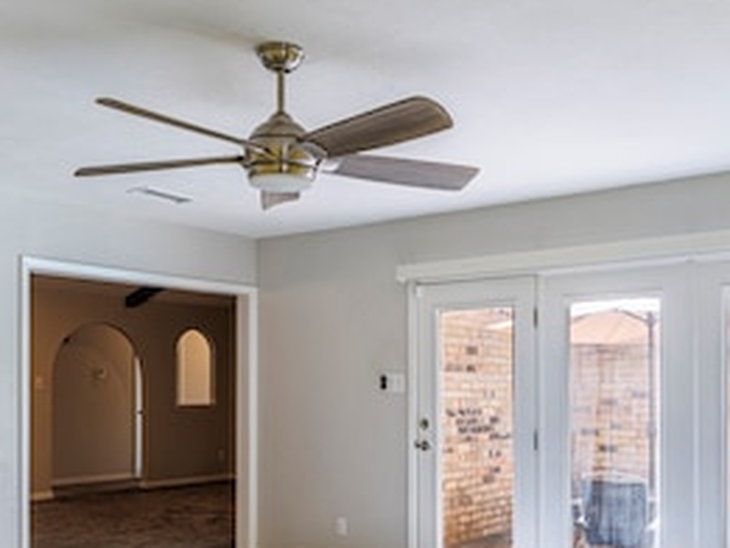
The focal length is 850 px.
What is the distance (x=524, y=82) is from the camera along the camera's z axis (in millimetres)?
3458

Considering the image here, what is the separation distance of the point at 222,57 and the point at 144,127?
0.97m

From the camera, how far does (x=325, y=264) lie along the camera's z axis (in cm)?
640

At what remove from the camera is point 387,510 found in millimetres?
5814

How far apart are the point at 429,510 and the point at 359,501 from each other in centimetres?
60

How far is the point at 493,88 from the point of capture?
352cm

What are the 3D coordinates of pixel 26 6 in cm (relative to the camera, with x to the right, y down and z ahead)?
(-108, -83, 287)

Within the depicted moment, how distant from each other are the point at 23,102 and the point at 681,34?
2606 millimetres

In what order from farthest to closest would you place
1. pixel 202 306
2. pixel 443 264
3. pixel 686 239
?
1. pixel 202 306
2. pixel 443 264
3. pixel 686 239

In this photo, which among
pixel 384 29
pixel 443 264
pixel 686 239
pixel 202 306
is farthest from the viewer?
pixel 202 306

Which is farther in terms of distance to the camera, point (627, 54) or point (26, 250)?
point (26, 250)

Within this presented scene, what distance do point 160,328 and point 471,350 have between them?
688 cm

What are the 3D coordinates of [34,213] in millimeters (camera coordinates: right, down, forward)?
(-2054, -346, 5426)

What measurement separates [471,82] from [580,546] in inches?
116

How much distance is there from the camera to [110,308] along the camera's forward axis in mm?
10952

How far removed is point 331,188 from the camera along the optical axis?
5.11 metres

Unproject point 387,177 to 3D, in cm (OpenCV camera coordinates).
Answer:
(9, -37, 351)

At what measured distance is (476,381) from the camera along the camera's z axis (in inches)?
218

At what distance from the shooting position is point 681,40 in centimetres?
306

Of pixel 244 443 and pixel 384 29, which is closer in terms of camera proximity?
pixel 384 29

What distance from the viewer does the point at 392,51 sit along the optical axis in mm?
3160

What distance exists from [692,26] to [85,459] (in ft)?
32.4

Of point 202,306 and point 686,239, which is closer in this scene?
point 686,239
